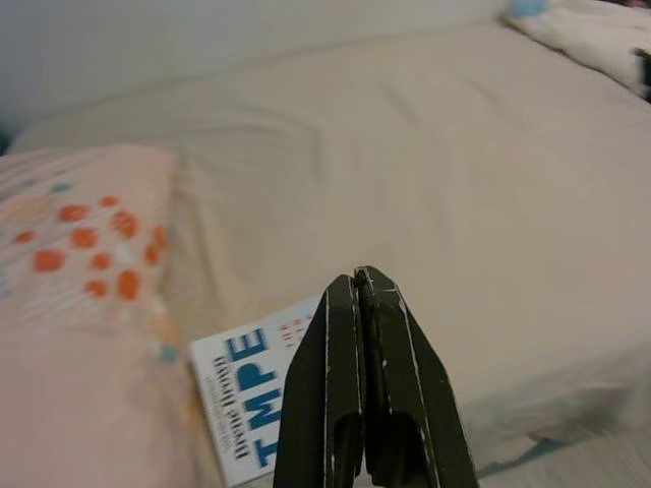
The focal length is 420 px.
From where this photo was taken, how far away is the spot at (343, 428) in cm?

6.6

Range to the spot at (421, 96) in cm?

79.8

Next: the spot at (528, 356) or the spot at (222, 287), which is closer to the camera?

spot at (528, 356)

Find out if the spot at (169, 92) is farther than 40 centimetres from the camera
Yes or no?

yes

